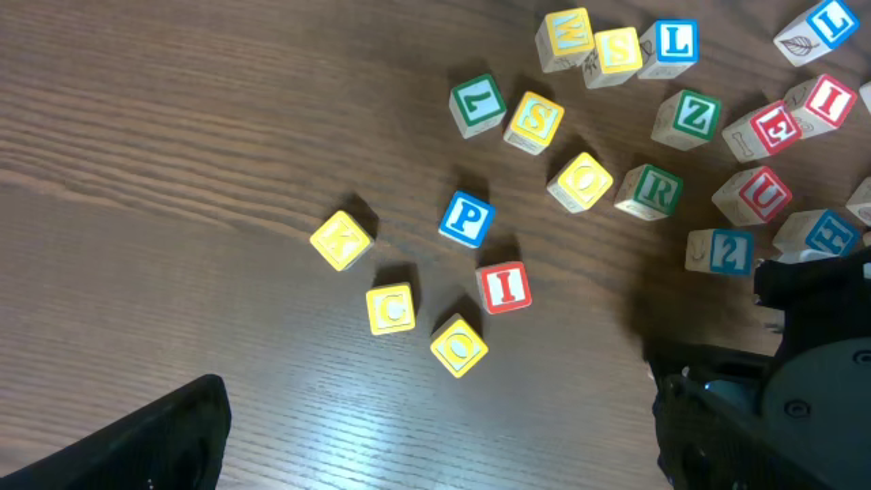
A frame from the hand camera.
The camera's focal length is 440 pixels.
For this image, determine the depth of the blue block at pixel (x=470, y=215).
0.299 meters
For this image, determine the depth of the yellow block at pixel (x=388, y=300).
0.296 meters
For alignment with the yellow block at pixel (x=388, y=300), is a left correction of the hand required? (Y/N)
Y
How far do I need to slide sideways to line up with the blue block at pixel (x=470, y=215)?
right: 0.022 meters
